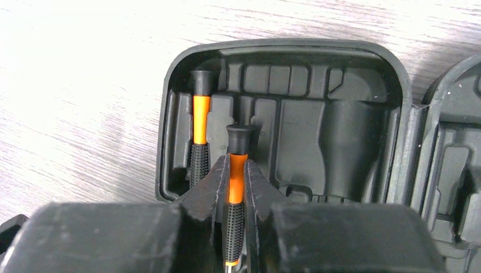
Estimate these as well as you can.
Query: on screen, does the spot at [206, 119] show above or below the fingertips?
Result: above
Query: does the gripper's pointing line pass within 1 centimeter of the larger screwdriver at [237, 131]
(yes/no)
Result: no
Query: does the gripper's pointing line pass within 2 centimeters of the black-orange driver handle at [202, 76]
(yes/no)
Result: no
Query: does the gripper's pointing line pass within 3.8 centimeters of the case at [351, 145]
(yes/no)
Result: no
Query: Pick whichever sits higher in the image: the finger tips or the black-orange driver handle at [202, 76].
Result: the black-orange driver handle at [202, 76]
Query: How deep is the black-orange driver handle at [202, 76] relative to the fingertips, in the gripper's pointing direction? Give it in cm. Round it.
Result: 5 centimeters
